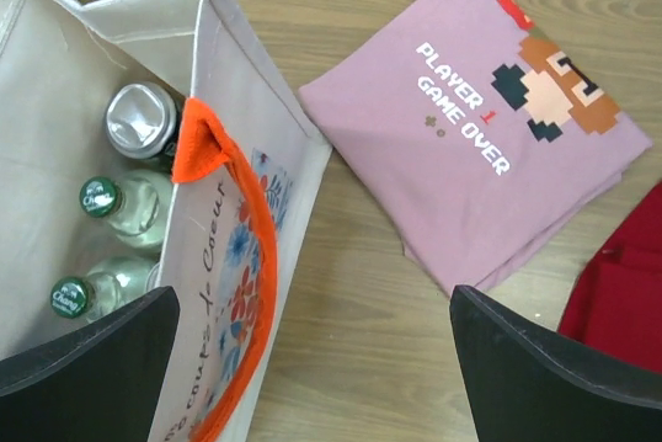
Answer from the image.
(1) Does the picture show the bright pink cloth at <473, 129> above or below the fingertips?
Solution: above
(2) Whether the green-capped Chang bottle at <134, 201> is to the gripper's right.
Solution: no
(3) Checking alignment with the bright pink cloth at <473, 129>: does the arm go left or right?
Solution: right
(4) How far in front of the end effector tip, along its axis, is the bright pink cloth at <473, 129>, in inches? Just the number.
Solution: 10
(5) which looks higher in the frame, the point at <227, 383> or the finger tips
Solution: the finger tips
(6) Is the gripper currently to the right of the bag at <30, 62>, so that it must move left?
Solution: yes
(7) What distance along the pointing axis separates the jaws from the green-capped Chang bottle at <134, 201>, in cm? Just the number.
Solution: 15
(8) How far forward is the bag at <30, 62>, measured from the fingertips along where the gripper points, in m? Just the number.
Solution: 0.18
